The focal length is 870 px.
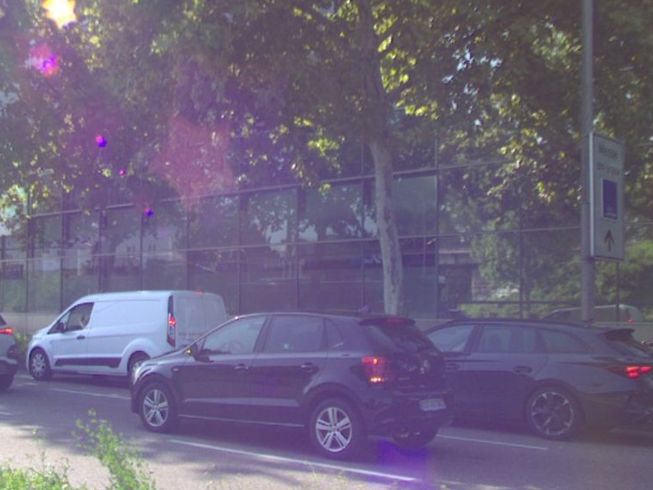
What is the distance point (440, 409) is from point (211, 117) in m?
13.2

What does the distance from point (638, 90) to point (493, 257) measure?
41638mm

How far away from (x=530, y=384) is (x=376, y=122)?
7.24 meters

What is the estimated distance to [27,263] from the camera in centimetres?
3837

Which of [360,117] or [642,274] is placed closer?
[360,117]

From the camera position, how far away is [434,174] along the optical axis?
33.3m

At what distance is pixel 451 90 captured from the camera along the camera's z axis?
16217mm

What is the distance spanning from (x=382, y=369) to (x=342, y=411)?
70cm

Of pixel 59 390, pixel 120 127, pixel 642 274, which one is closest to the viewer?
pixel 59 390

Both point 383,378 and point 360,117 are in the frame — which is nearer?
point 383,378

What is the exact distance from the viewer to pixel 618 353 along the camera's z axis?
417 inches

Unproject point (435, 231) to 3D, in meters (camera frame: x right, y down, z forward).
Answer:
(3.15, -0.38, 26.67)

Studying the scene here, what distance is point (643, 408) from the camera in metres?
10.3

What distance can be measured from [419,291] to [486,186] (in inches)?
295

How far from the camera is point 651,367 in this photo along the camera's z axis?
34.3 feet

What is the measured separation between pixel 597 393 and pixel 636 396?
40 cm

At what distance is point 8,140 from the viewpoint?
22703 millimetres

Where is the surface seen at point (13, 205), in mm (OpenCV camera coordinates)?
(-11086, -1371, 29509)

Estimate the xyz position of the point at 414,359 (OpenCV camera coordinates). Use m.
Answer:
(0.80, 1.05, 8.29)

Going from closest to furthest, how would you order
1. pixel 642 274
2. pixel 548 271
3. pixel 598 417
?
pixel 598 417
pixel 548 271
pixel 642 274

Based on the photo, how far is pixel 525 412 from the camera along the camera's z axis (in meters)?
10.9

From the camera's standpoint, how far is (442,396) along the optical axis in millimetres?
8483

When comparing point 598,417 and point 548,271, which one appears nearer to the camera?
point 598,417
